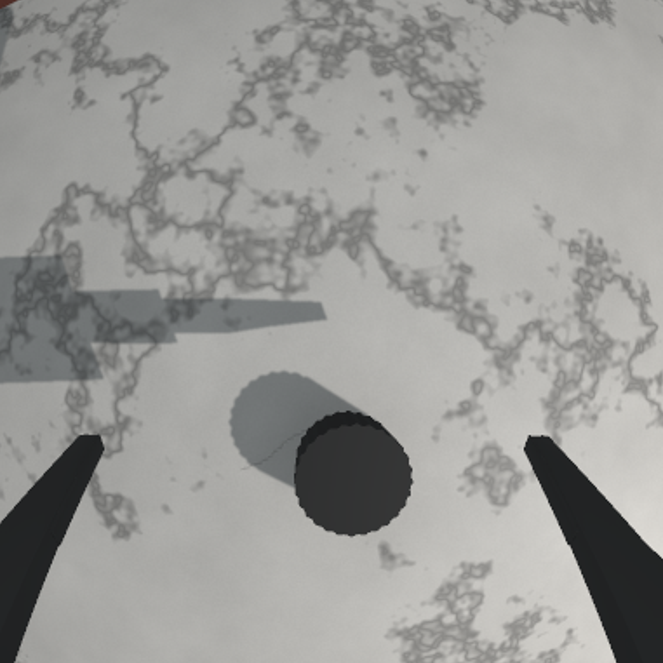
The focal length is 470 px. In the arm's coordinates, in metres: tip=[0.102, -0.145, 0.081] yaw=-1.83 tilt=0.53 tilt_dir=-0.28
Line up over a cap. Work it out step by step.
Cap: at (352, 474)
Spot straight below the gripper: (311, 410)
Error right in the picture ≈ 0.011 m
Error up in the picture ≈ -0.014 m
Picture right, in the arm's axes = (cos(yaw), sin(yaw)) = (cos(-1.83), sin(-1.83)) = (-0.256, -0.967)
Picture up, in the arm's axes = (-sin(yaw), cos(yaw)) = (0.967, -0.256)
Move = error right × picture right + error up × picture up = 0.011 × (-0.256, -0.967) + (-0.014) × (0.967, -0.256) = (-0.016, -0.007) m
Goal = tip + move = (0.102, -0.145) + (-0.016, -0.007) = (0.086, -0.152) m
Length of the move = √((-0.016)² + (-0.007)²) = 0.017 m
Lined up to begin with (within 0.02 m)? 0.017 < 0.02, so yes
